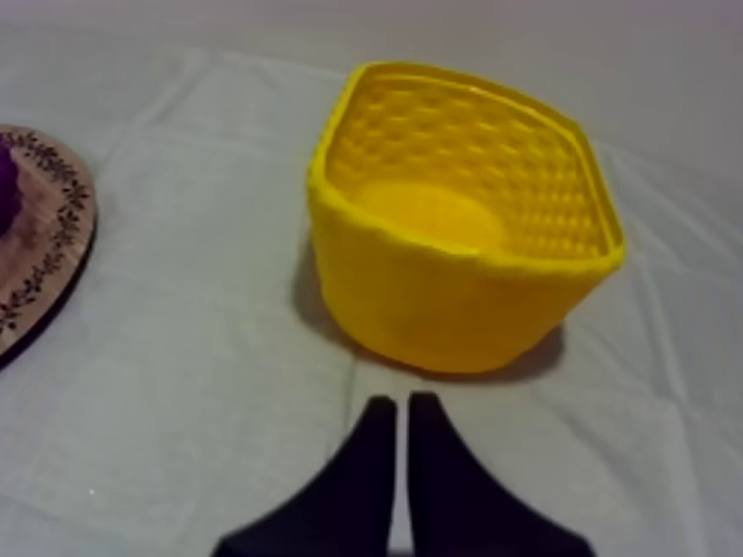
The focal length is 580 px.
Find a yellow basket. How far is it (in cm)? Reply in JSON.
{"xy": [494, 215], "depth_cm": 47.5}
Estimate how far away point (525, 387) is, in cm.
36.0
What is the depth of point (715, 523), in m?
0.312
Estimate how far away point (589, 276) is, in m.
0.291
